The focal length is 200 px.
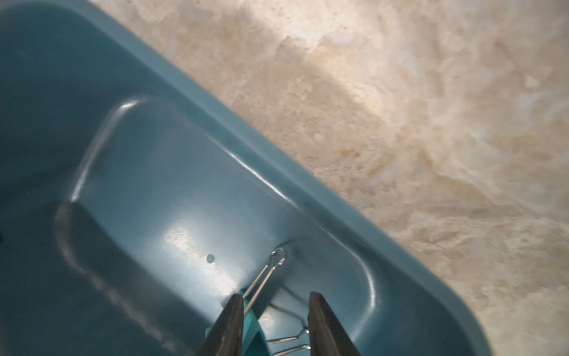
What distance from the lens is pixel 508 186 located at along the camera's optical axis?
0.120 metres

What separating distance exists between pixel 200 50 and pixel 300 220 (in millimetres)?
125

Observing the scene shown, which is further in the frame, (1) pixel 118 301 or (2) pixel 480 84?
(1) pixel 118 301

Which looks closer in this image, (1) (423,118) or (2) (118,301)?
(1) (423,118)

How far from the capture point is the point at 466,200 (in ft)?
0.403

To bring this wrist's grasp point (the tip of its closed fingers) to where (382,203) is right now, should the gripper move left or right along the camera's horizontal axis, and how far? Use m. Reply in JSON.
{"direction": "right", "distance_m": 0.068}

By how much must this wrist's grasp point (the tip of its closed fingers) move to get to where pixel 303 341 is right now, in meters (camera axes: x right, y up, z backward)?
(0.019, -0.048, -0.043)

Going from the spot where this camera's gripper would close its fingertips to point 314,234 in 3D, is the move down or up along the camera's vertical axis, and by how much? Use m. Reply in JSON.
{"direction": "up", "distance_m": 0.022}

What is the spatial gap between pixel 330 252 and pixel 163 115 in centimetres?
13.9

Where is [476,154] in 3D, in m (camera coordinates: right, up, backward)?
(0.121, 0.019, -0.120)

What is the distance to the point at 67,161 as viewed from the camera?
0.124 m

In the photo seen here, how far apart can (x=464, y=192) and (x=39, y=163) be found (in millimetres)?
247

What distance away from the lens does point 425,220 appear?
126 mm

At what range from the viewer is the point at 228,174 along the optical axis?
13.2 cm

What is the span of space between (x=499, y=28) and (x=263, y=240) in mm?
181

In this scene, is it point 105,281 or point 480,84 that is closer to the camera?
point 480,84

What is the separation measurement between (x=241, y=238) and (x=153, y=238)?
2.47 inches

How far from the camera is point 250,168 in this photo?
0.131 m

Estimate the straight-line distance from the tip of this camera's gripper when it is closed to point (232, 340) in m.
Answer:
0.031

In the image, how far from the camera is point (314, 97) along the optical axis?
0.127 m

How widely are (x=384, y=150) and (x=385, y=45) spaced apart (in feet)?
0.194

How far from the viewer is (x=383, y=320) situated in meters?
0.127

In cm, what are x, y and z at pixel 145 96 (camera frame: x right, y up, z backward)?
(-8.4, 5.5, -12.9)

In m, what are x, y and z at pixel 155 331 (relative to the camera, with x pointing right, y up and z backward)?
(-0.087, -0.096, -0.144)

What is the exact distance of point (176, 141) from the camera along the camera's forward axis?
13.3 centimetres
